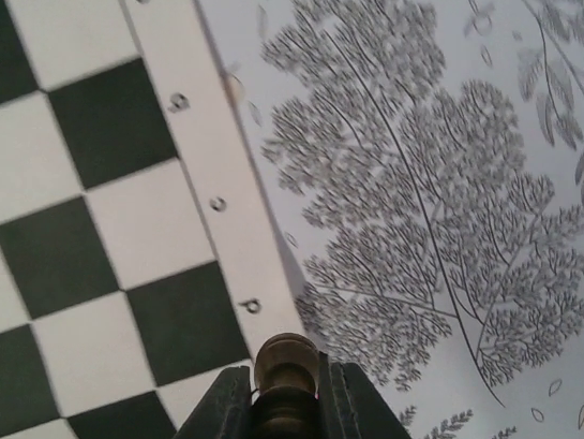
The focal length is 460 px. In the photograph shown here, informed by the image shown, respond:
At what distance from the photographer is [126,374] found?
0.546 feet

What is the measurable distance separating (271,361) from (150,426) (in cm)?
9.0

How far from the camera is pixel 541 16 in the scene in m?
0.16

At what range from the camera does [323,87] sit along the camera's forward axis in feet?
0.52

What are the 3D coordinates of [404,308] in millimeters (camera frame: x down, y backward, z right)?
(32, -166, 40)

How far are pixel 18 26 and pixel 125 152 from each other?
0.06 meters

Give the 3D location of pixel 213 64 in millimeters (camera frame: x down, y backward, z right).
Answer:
(-52, -156, -27)

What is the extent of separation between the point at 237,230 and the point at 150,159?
0.04m

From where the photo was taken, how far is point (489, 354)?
16.8cm

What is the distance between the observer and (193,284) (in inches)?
6.43

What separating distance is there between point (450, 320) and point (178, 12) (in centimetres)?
14.3

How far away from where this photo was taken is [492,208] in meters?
0.16

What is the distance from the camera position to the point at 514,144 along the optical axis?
16.0 cm

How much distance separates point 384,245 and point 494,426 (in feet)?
0.27

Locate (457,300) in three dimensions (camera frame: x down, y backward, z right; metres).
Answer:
(0.029, -0.166, 0.059)

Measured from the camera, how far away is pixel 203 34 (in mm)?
155

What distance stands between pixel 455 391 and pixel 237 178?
111 mm

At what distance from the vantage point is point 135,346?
0.543ft
